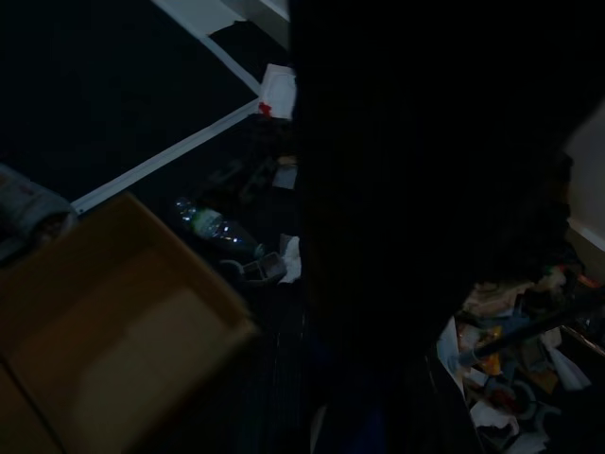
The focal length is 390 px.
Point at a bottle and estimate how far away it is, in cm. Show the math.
Pixel: (206, 222)
Opposite edges: (176, 207), (264, 253)
Size in pixels = √((264 - 176)² + (253 - 207)²) = 99 px
True size ≈ 19.1 cm
Distance from the camera = focal length × true size / size in pixels = 390 × 19.1 / 99 = 75.2 cm
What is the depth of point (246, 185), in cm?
78.4
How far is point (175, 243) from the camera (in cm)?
51.5
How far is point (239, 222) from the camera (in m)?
0.749
